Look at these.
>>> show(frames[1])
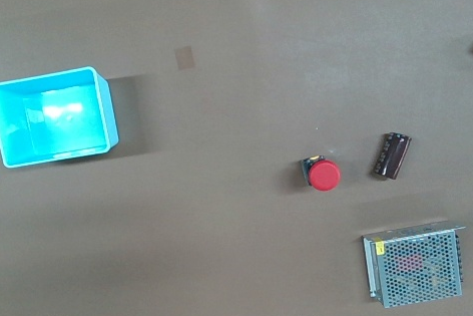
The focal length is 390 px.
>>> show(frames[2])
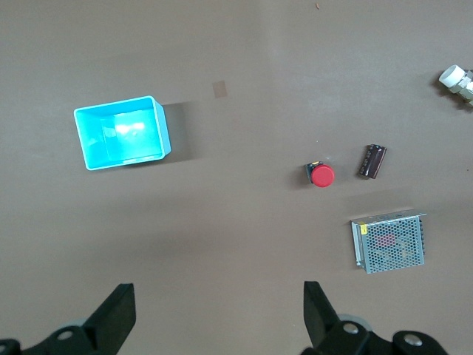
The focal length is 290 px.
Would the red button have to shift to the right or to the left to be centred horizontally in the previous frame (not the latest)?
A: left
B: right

A

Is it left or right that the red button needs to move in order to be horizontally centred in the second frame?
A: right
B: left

B

